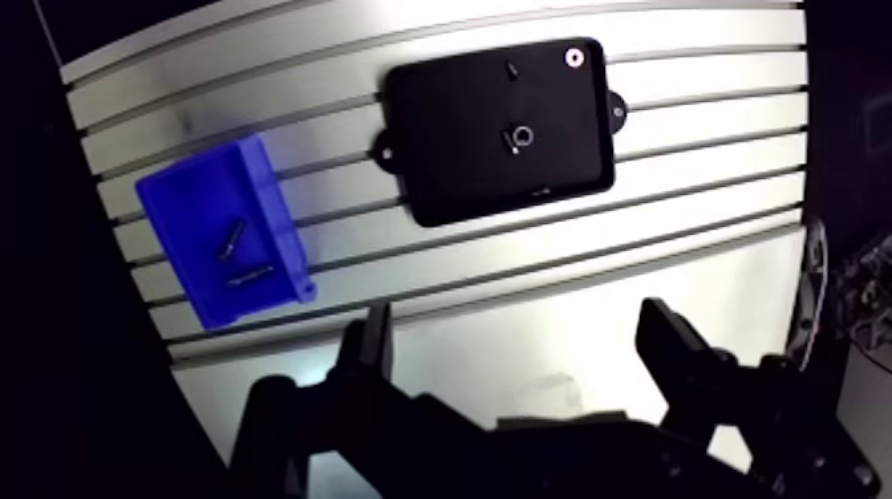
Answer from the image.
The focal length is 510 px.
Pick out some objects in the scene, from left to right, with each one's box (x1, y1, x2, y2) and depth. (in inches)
1. blue plastic bin: [137, 135, 316, 329], 18.3 in
2. black plastic tray: [373, 38, 625, 227], 17.8 in
3. metal ring: [511, 126, 535, 147], 17.9 in
4. metal ring: [564, 48, 585, 69], 16.9 in

